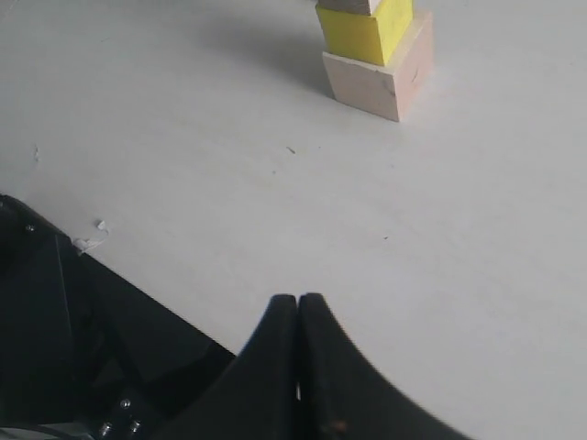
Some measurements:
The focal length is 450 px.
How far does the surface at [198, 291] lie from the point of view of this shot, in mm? 475 millimetres
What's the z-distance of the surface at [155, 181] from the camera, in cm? 55.1 centimetres
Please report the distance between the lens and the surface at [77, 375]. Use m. 0.496 metres
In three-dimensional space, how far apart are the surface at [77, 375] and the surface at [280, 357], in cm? 49.7 centimetres
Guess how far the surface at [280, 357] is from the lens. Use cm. 8.5 centimetres
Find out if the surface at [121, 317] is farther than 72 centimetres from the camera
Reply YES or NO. NO
